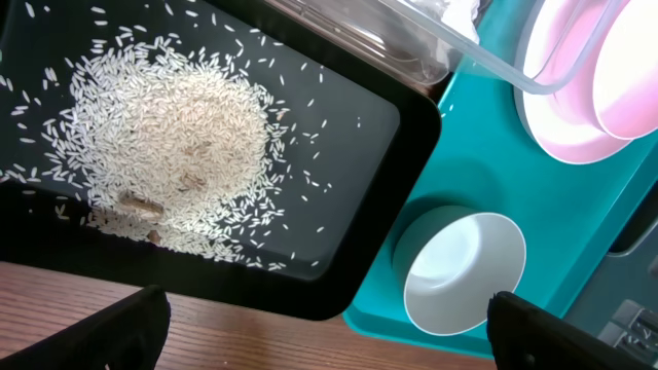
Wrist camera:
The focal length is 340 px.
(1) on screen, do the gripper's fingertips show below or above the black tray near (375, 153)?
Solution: Below
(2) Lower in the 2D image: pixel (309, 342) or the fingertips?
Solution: Pixel (309, 342)
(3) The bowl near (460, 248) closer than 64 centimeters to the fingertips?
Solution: Yes
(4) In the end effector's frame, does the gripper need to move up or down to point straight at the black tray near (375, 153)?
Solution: Down
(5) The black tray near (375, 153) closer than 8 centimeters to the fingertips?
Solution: No
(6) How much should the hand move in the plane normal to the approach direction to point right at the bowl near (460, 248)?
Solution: Right 12.7 centimeters / down 12.6 centimeters
